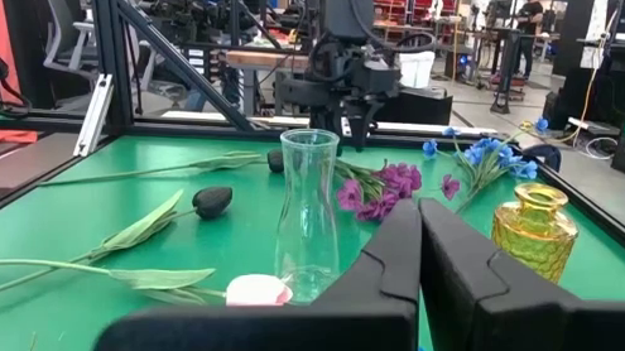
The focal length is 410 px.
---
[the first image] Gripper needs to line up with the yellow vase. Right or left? right
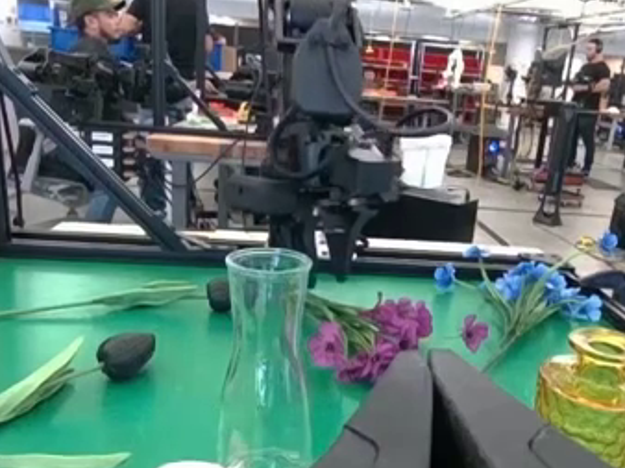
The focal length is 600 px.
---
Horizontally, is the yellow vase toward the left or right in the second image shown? right
